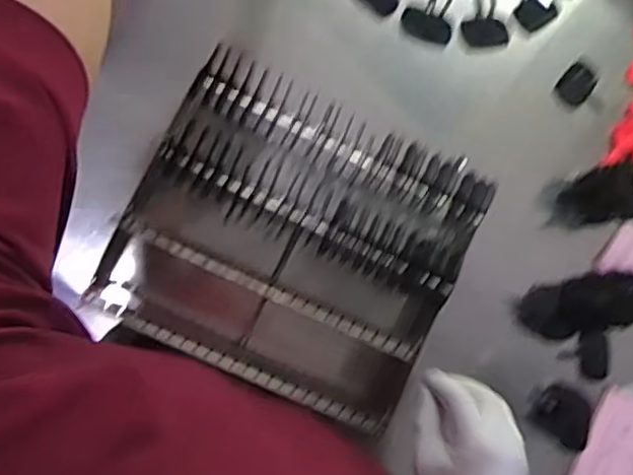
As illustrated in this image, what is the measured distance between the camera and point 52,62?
25.5cm

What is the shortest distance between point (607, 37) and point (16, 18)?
2.271 ft

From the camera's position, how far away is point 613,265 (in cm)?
75.1

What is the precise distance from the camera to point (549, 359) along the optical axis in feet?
2.43

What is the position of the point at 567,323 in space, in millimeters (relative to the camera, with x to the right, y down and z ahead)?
(274, 94, 740)

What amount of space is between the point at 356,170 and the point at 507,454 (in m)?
0.28

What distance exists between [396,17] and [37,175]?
55.3 centimetres

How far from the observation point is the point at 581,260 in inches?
31.04

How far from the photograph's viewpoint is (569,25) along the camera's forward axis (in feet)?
2.48

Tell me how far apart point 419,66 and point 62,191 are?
532mm

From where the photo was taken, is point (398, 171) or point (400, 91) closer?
point (398, 171)

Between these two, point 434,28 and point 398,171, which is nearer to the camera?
point 398,171

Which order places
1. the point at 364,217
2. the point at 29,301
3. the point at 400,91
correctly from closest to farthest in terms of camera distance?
the point at 29,301, the point at 364,217, the point at 400,91

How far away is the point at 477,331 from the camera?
0.74 meters

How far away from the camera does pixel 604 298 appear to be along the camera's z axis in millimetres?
739

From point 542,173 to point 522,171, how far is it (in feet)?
0.09

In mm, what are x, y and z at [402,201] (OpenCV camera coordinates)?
(81, -34, 644)

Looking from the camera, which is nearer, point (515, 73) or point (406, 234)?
point (406, 234)

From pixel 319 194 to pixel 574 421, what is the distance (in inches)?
13.95

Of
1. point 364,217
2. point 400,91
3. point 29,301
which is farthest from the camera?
point 400,91

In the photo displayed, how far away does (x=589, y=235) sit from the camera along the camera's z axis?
807 mm

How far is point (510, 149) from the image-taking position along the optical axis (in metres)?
0.77

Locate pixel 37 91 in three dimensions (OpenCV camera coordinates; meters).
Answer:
(-0.100, -0.052, 0.250)
